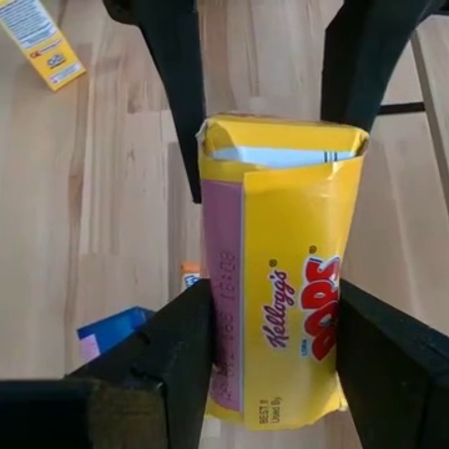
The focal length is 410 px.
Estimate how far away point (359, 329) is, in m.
0.082
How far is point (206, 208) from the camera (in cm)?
9.0
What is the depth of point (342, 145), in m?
0.085
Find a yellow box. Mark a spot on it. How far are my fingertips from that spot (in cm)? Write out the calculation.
Where the fingertips would meet: at (276, 293), depth ≈ 10.9 cm
Yellow box: at (23, 25), depth ≈ 36.3 cm
Forward = object depth - fingertip depth = 36.3 - 10.9 = 25.4 cm
Right of the fingertips ≈ -20.4 cm
Down from the fingertips ≈ -19.9 cm
Total distance = sqrt(forward^2 + right^2 + down^2) = sqrt(25.4^2 + (-20.4)^2 + (-19.9)^2) = 38.2 cm
